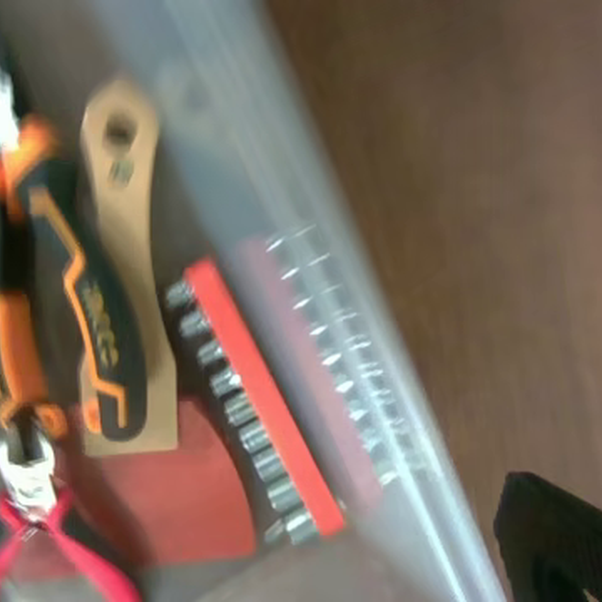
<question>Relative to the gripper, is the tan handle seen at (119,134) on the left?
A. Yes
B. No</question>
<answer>A</answer>
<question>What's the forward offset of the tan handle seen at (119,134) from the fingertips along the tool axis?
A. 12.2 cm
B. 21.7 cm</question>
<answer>A</answer>
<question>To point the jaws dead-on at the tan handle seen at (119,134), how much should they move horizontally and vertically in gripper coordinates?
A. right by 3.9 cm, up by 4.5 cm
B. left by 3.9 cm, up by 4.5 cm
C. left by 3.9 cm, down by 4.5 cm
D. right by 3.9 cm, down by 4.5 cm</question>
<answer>B</answer>
